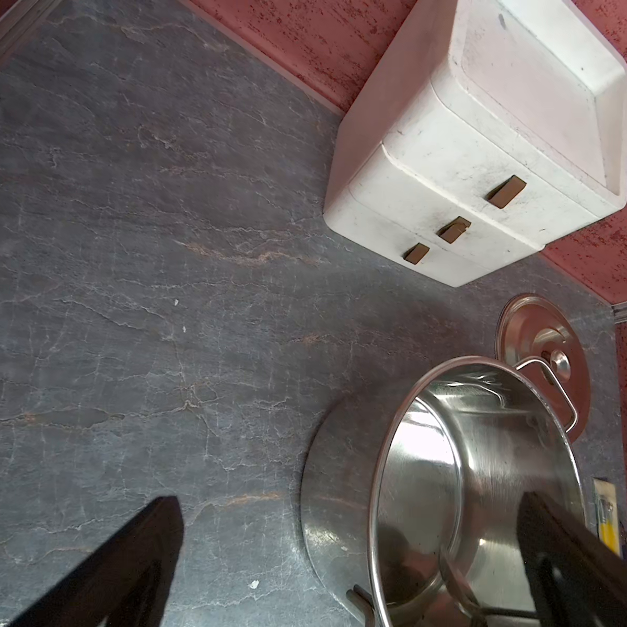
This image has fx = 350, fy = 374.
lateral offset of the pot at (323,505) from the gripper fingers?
I'd say 25 mm to the left.
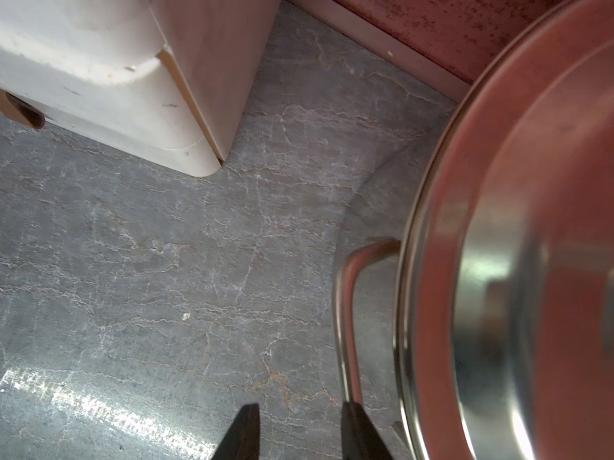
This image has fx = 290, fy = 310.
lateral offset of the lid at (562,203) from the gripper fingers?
I'd say 93 mm to the right.
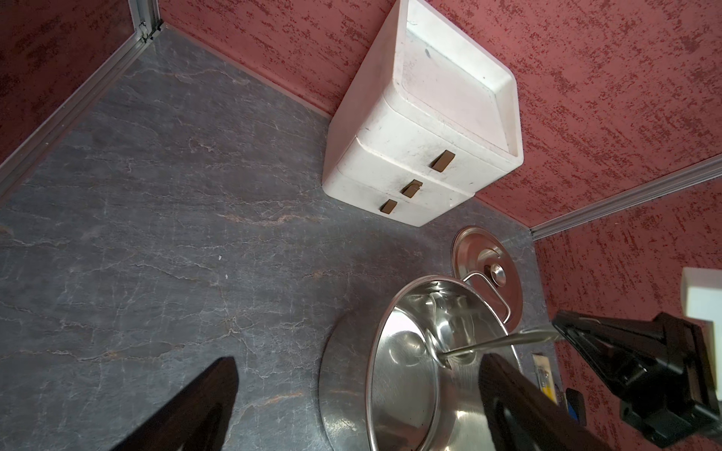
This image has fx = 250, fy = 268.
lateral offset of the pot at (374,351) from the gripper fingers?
I'd say 17 mm to the right.
